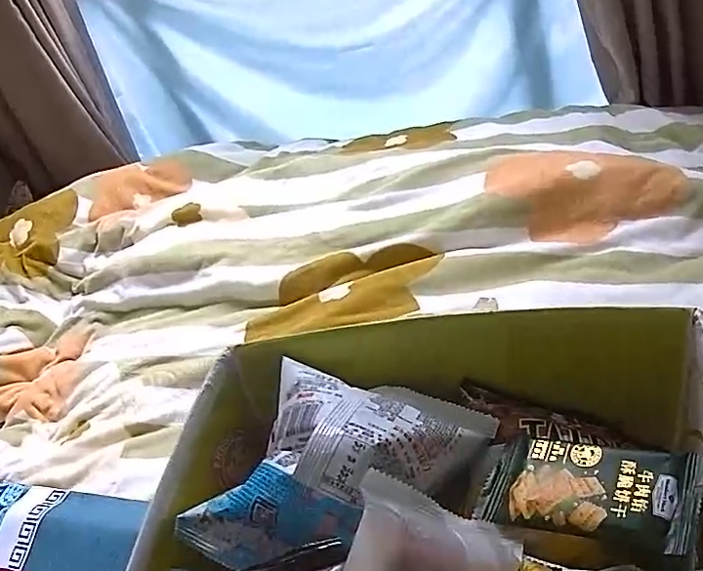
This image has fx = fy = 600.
Query: Where along the depth axis is the spot at pixel column 147, row 21, counting from the camera?
(a) 83 cm (b) 140 cm (c) 239 cm (d) 49 cm
Result: b
Query: Assess if the dark green cracker packet at column 593, row 498 is at a larger distance from the camera than the box at column 178, row 473.
(a) No (b) Yes
Result: a
Query: How much depth separates the spot at pixel column 579, row 66 from the spot at pixel column 127, row 148?
(a) 13 cm (b) 26 cm
Result: b
Query: How far back from the spot at pixel column 124, row 308 is the spot at pixel column 296, row 42 along the optical axis?
(a) 35 cm (b) 63 cm (c) 11 cm (d) 20 cm
Result: a
Query: From this vantage point, how far off is the spot at pixel column 434, row 357?
(a) 30 cm (b) 14 cm
Result: a
